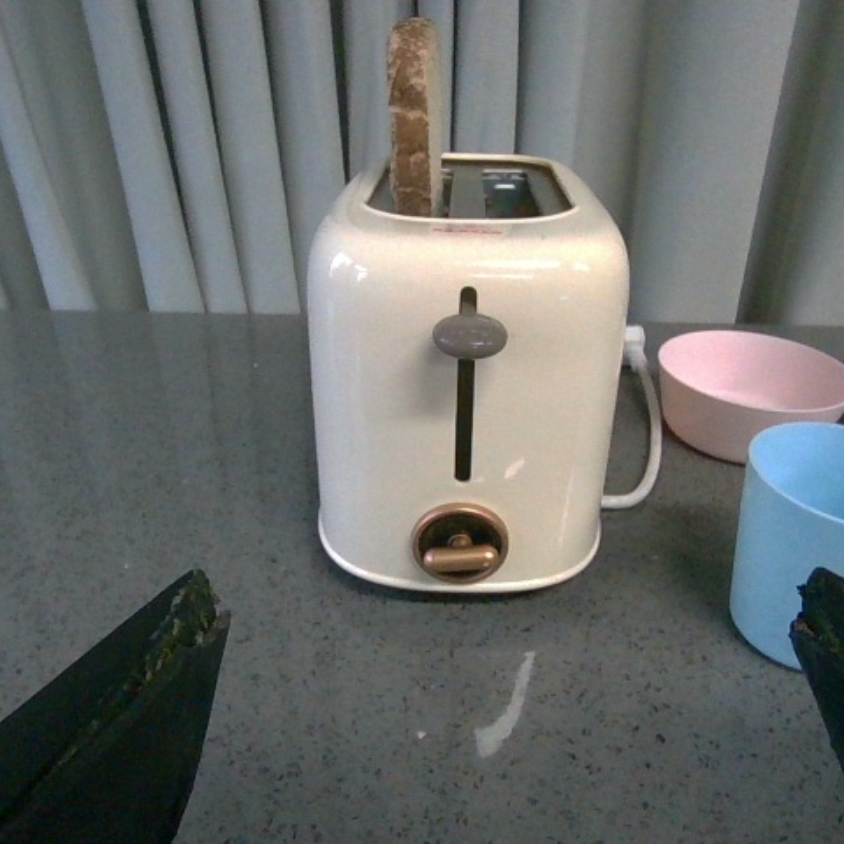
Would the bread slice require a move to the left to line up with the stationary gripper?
no
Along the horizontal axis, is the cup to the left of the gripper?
no
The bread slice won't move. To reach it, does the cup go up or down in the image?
up
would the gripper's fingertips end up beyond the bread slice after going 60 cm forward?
yes
